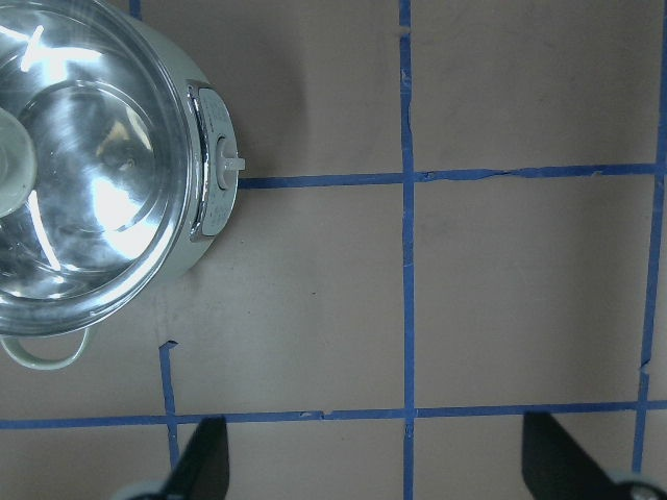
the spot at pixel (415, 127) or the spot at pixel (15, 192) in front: the spot at pixel (15, 192)
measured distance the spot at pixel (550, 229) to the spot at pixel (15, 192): 43.4 centimetres
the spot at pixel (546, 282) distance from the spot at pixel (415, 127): 19.8 centimetres
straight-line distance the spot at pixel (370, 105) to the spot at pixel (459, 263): 17.2 centimetres
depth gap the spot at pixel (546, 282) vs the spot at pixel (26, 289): 10.4 centimetres
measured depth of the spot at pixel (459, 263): 46.7 centimetres
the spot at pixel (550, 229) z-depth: 46.1 centimetres
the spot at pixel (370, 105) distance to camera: 44.4 centimetres
